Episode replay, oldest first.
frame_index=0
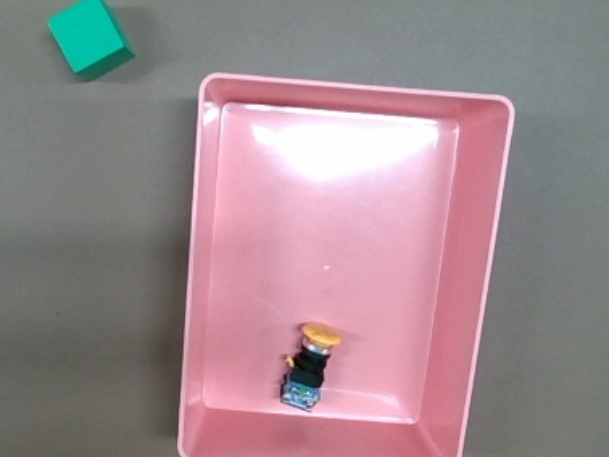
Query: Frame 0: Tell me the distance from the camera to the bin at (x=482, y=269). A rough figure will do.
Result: about 51 centimetres
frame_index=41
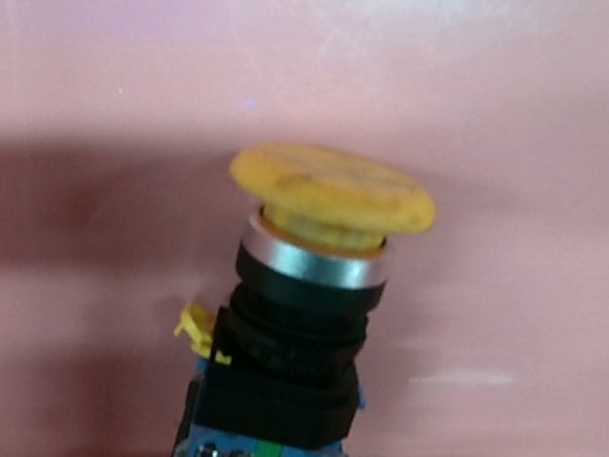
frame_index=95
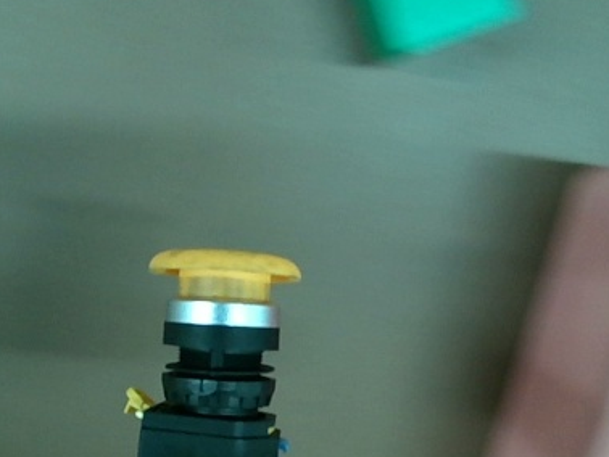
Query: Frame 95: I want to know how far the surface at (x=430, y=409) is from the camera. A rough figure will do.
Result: about 35 centimetres
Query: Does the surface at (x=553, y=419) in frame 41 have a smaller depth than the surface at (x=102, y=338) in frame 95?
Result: yes
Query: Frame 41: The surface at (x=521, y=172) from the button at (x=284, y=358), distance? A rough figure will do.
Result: about 7 centimetres
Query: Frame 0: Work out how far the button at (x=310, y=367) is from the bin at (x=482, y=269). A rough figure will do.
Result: about 18 centimetres
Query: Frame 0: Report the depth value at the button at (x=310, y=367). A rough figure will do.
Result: about 58 centimetres
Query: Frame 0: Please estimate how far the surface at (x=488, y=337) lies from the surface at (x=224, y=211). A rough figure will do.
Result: about 28 centimetres
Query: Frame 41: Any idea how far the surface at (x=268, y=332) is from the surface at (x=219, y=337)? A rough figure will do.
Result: about 1 centimetre
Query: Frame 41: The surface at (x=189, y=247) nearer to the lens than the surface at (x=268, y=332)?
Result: no
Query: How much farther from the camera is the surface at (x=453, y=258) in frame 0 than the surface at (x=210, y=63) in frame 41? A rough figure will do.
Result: 44 centimetres
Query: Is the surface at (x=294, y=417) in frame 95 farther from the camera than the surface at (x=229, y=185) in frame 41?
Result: yes
